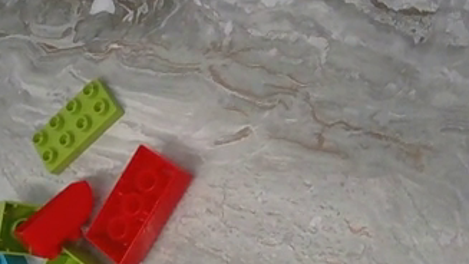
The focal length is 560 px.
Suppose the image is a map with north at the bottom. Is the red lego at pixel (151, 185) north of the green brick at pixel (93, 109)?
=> yes
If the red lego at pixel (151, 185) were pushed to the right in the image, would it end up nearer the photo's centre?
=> yes
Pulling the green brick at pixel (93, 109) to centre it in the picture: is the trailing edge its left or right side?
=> left
